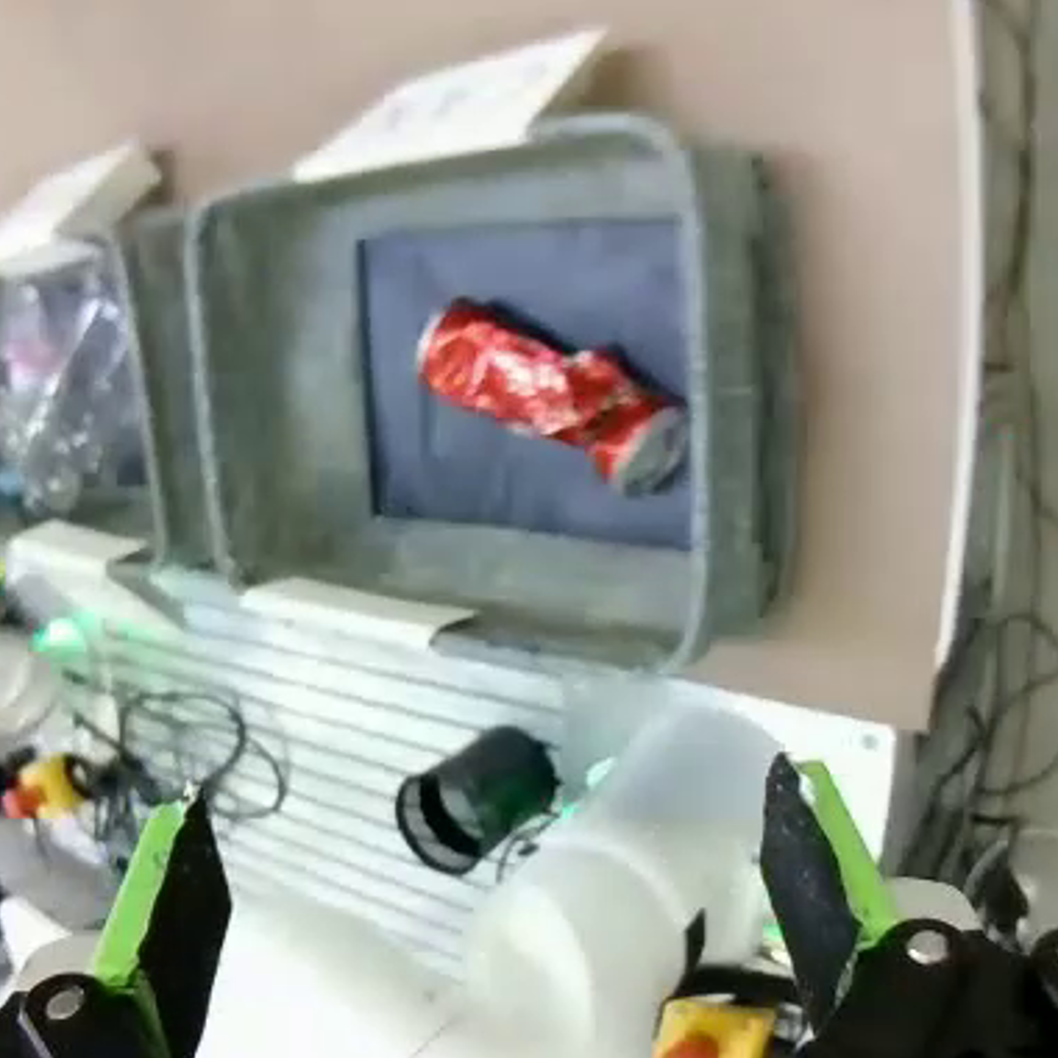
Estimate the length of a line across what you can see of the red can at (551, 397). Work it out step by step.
Real size ≈ 4.3 cm
Edge pixels: (534, 432), (576, 351)
Apparent size = √((576 − 534)² + (432 − 351)²) = 91 px
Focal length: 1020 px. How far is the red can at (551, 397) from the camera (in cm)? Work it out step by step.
Distance = focal length × real size / apparent size = 1020 × 4.3 / 91 = 48.2 cm
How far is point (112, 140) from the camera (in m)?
0.672
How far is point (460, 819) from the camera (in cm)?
72.7
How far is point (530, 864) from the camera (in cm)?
52.7
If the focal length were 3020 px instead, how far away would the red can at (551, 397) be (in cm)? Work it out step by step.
Distance = focal length × real size / apparent size = 3020 × 4.3 / 91 = 142.7 cm
